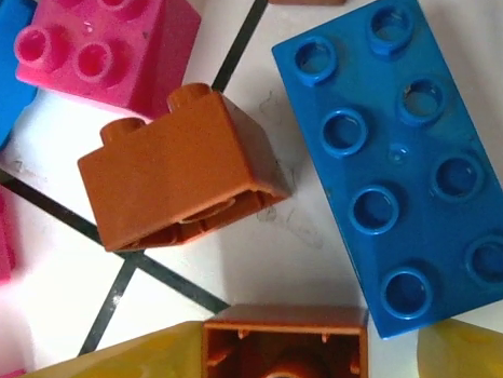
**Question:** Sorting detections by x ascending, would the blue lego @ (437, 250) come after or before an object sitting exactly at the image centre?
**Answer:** after

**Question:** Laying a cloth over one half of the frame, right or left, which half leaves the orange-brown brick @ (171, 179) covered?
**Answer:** left

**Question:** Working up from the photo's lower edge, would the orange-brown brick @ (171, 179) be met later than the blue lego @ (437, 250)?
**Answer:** yes

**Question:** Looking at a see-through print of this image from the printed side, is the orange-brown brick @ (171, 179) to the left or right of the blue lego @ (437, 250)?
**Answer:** left

